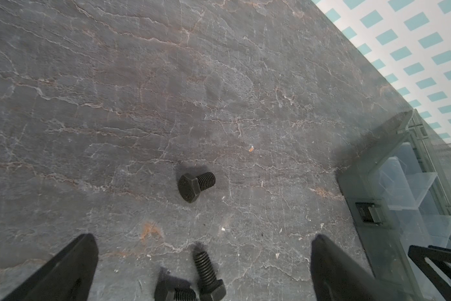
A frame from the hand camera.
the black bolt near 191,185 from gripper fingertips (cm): 9
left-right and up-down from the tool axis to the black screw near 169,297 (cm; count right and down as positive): -2, 9
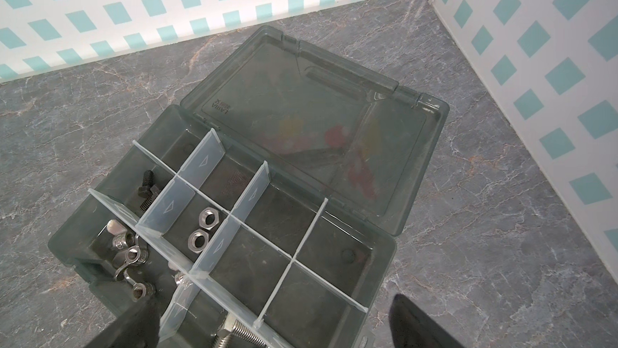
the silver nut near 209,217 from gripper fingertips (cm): 21
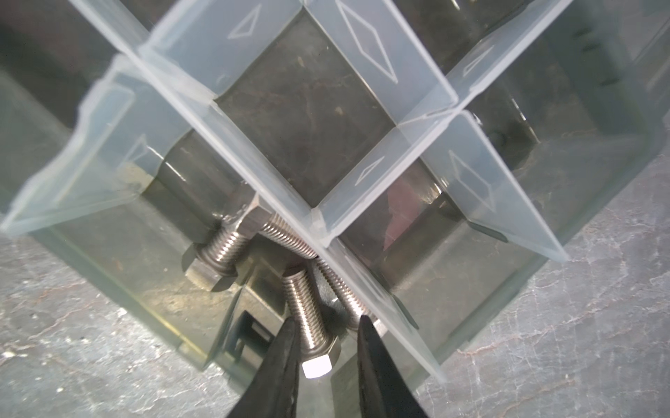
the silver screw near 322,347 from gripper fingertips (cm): 3
